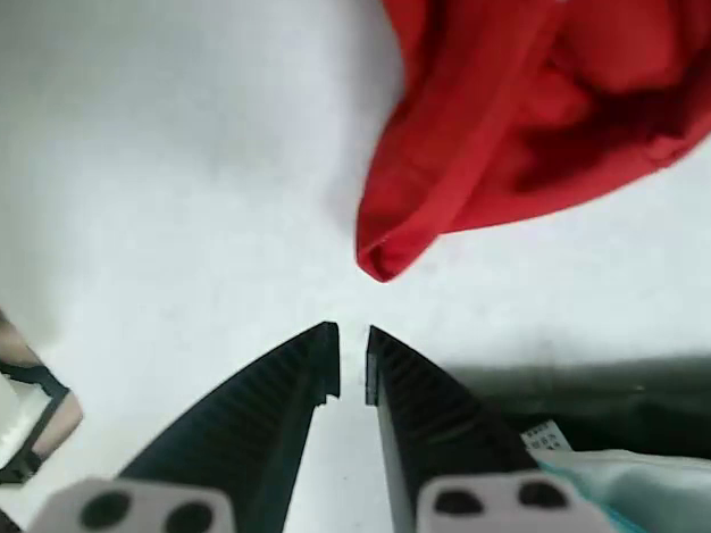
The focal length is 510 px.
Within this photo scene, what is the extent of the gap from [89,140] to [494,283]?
0.476ft

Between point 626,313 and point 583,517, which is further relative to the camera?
point 626,313

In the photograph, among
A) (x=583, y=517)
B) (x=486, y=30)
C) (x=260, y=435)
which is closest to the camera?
(x=583, y=517)

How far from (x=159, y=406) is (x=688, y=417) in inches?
8.08

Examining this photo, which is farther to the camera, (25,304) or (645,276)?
(25,304)

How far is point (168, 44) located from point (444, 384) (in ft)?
0.42

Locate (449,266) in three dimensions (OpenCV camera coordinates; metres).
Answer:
(0.032, 0.000, 0.175)

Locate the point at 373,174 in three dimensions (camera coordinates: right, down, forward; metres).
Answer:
(0.006, -0.029, 0.163)

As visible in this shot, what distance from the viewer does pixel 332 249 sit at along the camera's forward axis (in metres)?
0.18

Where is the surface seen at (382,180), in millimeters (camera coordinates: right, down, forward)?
(8, -27, 160)

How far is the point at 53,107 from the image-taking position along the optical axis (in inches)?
6.72

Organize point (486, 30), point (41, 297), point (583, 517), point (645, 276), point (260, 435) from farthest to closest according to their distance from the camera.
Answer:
point (41, 297) → point (645, 276) → point (486, 30) → point (260, 435) → point (583, 517)

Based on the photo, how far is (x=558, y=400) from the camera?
179mm

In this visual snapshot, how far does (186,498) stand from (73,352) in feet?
0.57

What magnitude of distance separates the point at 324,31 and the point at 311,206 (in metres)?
0.05

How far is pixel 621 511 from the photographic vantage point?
16.9cm

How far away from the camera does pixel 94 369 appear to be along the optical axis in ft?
0.73

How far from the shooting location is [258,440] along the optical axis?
0.09m

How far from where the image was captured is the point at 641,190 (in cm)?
15.3

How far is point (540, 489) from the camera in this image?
0.07 meters

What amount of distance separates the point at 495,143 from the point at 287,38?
68mm

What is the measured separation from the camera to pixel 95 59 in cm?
16.2

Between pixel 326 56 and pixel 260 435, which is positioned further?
pixel 326 56
